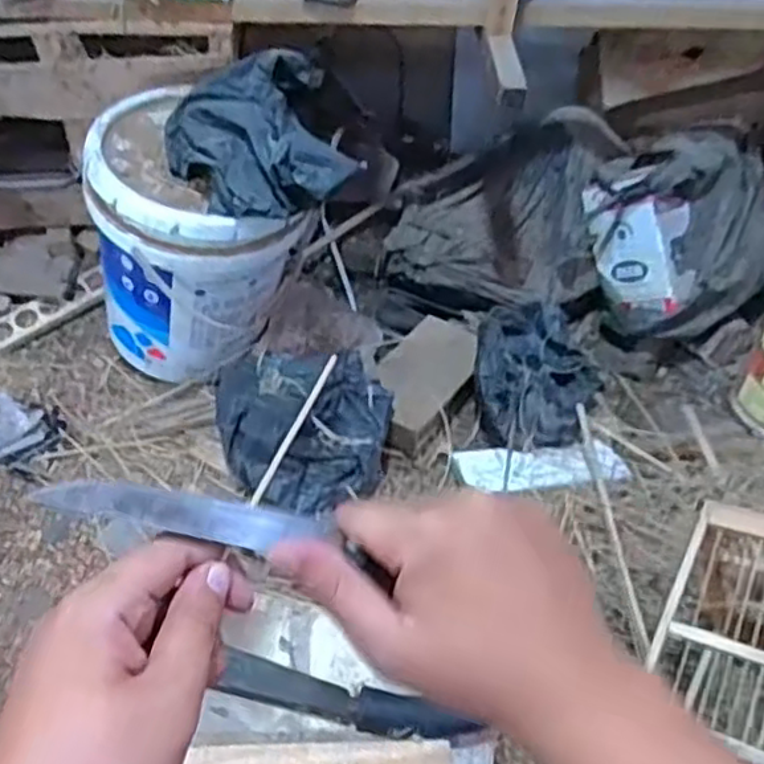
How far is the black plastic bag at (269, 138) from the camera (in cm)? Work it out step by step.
Opposite edges: (164, 144), (324, 79)
True size ~ 21.0 cm
Apparent size = sqrt((324 - 164)**2 + (144 - 79)**2) = 173 px
Focal length ~ 820 px
Depth = focal length * true size / apparent size = 820 * 21.0 / 173 = 99.5 cm
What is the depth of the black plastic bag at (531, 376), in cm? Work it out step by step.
Opposite edges: (538, 302), (538, 448)
True size ~ 21.0 cm
Apparent size = 448 - 302 = 146 px
Depth = focal length * true size / apparent size = 820 * 21.0 / 146 = 117.9 cm
